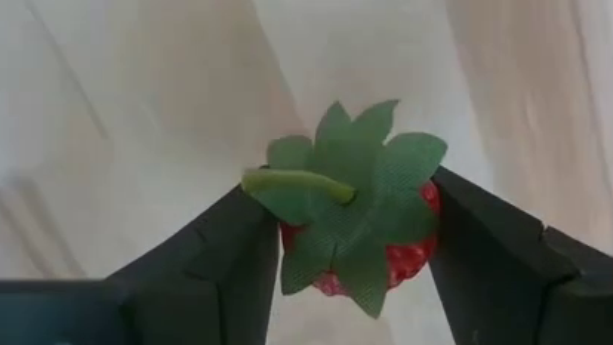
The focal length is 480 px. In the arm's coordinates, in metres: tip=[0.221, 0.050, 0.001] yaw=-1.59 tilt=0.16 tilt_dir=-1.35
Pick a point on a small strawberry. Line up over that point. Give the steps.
Small strawberry: pixel (351, 219)
Going straight down, the gripper lands at: (352, 183)
Error right in the image ≈ -0.005 m
Error up in the image ≈ 0.005 m (measured in the arm's xy plane; from this camera angle, the point appears below the landing spot)
Image right, in the arm's axes = (cos(yaw), sin(yaw)) = (cos(-1.59), sin(-1.59)) = (-0.019, -1.000)
Image up, in the arm's axes = (-sin(yaw), cos(yaw)) = (1.000, -0.019)
Move = error right × image right + error up × image up = -0.005 × (-0.019, -1.000) + 0.005 × (1.000, -0.019) = (0.005, 0.005) m
Target = tip + move = (0.221, 0.050) + (0.005, 0.005) = (0.226, 0.055) m
Distance to move = √(0.005² + 0.005²) = 0.007 m
Lined up already (within 0.02 m)? 0.007 < 0.02, so yes
